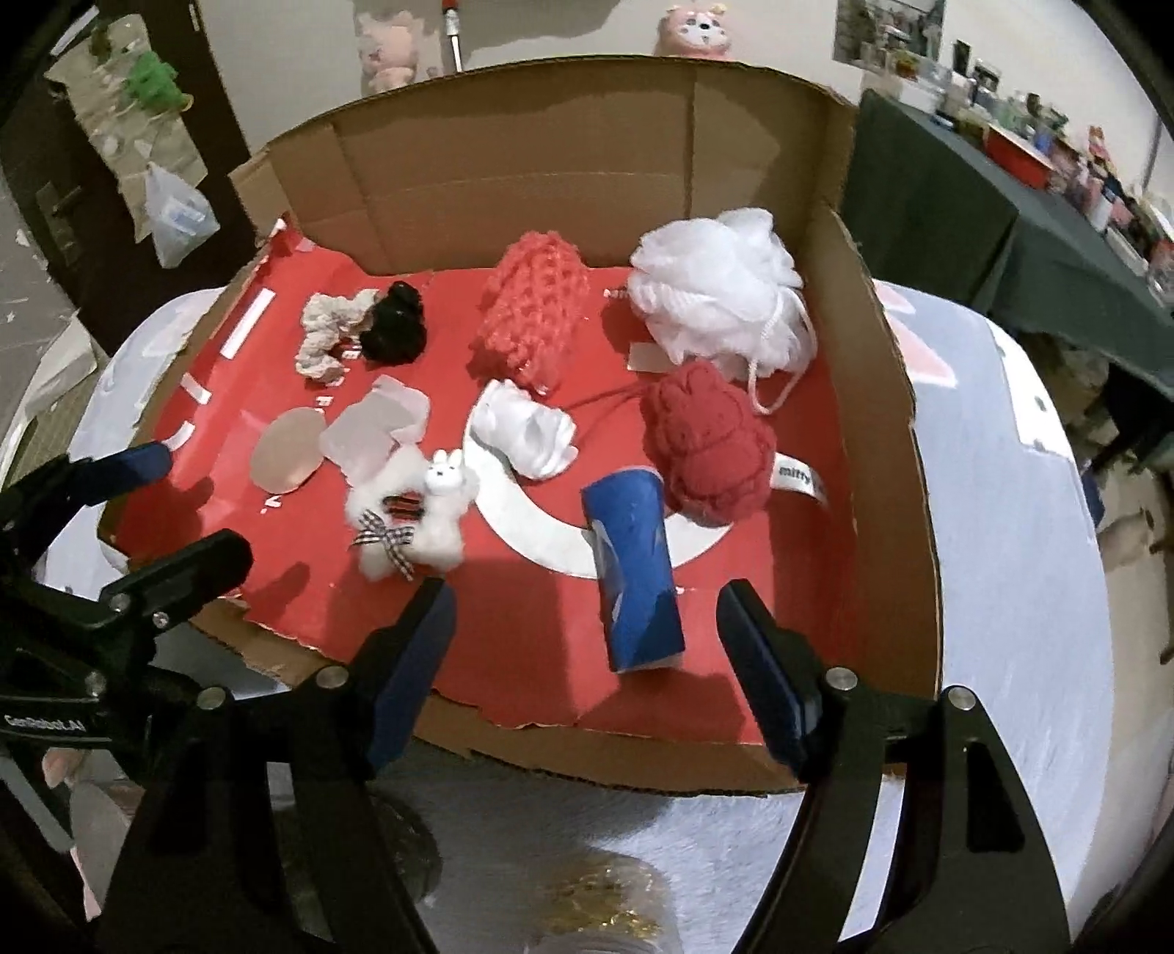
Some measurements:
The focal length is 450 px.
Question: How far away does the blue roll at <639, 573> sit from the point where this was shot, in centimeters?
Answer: 15.4 centimeters

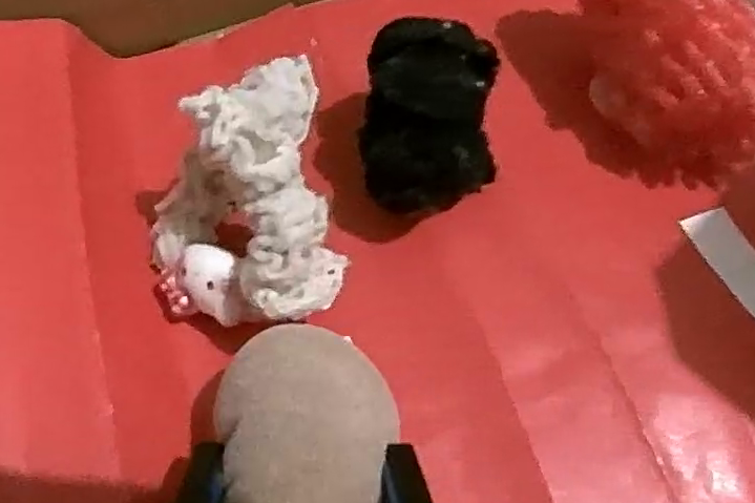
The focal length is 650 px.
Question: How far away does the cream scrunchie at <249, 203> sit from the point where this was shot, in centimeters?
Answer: 12.7 centimeters

